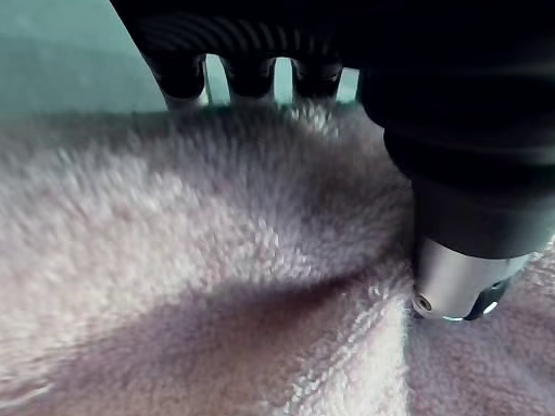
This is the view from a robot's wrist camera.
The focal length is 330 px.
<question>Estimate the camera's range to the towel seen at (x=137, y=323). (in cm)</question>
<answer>I'd say 9.9 cm.</answer>
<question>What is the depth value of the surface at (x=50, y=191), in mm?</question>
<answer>About 101 mm.</answer>
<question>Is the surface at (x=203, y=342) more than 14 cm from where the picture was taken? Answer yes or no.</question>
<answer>No.</answer>
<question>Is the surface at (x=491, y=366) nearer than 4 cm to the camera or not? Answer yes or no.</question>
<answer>No.</answer>
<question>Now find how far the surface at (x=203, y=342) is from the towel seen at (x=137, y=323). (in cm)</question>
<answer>About 2.2 cm, straight-line.</answer>
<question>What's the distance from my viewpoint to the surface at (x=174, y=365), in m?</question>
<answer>It's roughly 0.095 m from the lens.</answer>
